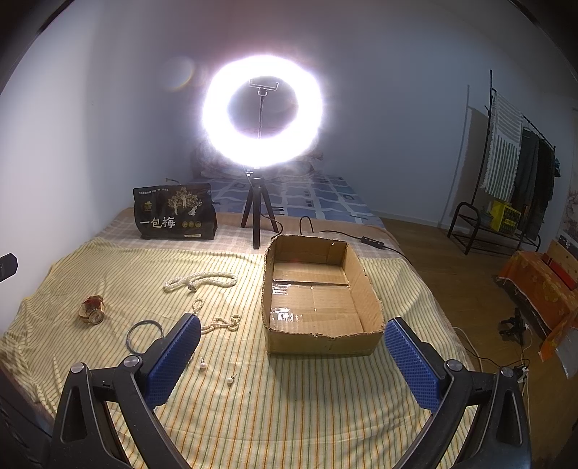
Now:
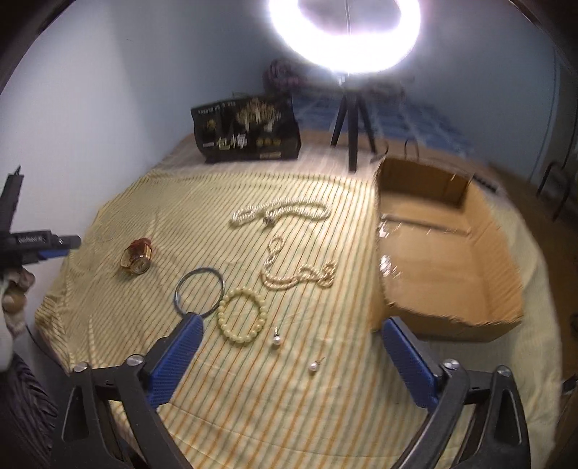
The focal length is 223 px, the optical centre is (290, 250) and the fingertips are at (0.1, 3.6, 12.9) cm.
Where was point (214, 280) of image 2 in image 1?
[155, 328]
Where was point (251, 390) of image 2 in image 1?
[189, 399]
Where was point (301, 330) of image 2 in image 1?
[219, 358]
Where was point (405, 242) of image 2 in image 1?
[292, 297]
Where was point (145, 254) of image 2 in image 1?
[100, 308]
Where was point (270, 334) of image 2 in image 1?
[198, 362]
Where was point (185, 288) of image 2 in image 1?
[134, 334]
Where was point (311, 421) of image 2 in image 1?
[234, 417]
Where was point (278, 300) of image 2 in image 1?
[201, 340]
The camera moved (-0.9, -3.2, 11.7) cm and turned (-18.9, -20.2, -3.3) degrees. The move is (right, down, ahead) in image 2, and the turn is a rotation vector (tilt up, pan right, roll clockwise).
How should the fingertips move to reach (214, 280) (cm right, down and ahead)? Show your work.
In image 1: (155, 328)
Lens distortion: too large to triangulate
Depth by eye: about 26.1 cm
Right of the camera: about -9.3 cm
Down from the camera: about 3.6 cm
From the fingertips = (right, down, depth) - fingertips = (-9.3, 3.6, 26.1) - (0.1, 3.6, 12.9) = (-9.4, 0.0, 13.2) cm
Would closing now pinch that exact spot? no
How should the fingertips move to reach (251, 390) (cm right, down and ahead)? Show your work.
In image 1: (189, 399)
Lens distortion: too large to triangulate
Depth by eye: about 17.3 cm
Right of the camera: about -3.6 cm
Down from the camera: about 12.9 cm
From the fingertips = (right, down, depth) - fingertips = (-3.6, 12.9, 17.3) - (0.1, 3.6, 12.9) = (-3.7, 9.3, 4.4) cm
Would closing now pinch that exact spot? no
